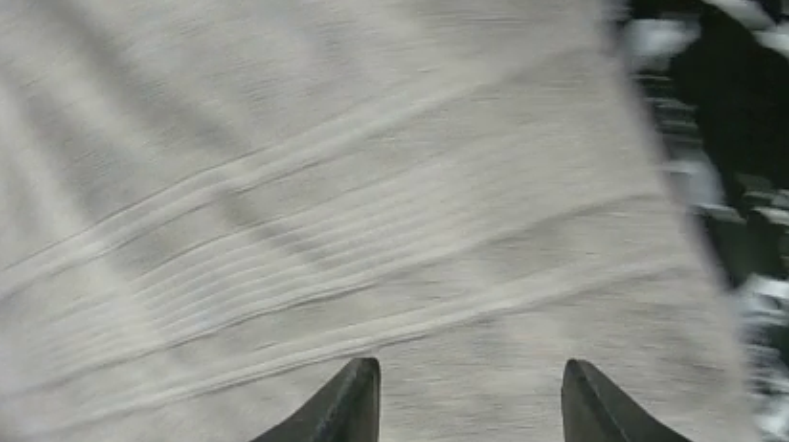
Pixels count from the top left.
Which direction, left or right, aligns the end effector with the grey cloth seen at 244,100?
Answer: Left
Robot, how far forward along the gripper's axis is the grey cloth seen at 244,100 from your fingertips, in cm? Round it. Say it as you would aloud.
Answer: Twelve centimetres
